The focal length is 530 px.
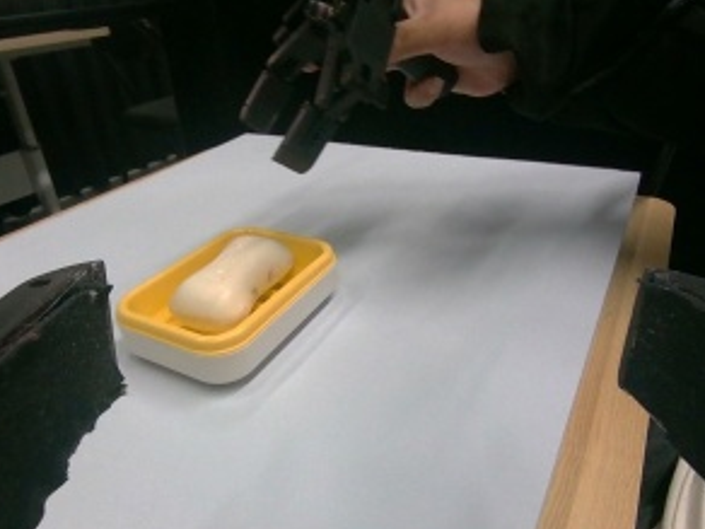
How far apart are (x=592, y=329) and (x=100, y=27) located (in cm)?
147.1

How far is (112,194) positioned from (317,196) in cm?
24.1

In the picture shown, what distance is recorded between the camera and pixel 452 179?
0.556m

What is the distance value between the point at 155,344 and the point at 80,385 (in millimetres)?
225

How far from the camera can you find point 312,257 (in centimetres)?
36.2

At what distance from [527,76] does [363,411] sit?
251 mm

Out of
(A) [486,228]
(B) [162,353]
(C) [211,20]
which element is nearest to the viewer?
(B) [162,353]

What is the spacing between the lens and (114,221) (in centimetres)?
51.0

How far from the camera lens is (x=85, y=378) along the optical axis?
0.077 metres

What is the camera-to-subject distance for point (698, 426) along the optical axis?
3.27 inches

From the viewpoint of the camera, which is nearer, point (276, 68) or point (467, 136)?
point (276, 68)

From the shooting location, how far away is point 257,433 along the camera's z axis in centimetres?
26.2

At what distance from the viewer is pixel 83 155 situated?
223.3cm

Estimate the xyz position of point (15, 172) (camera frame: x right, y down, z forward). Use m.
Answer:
(-1.171, -0.319, 1.741)

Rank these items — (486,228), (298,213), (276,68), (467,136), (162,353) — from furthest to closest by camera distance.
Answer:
(467,136)
(298,213)
(486,228)
(276,68)
(162,353)

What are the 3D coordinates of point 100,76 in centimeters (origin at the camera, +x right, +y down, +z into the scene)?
(-109.0, -81.4, 219.0)

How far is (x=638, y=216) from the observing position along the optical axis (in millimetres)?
465

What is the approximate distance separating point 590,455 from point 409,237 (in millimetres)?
237

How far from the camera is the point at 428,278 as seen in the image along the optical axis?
0.388m

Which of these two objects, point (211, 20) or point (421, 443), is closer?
point (421, 443)

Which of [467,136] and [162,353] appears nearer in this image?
[162,353]

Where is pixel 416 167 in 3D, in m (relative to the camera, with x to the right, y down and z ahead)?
(0.071, -0.109, 0.596)

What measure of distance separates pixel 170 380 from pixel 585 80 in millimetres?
331
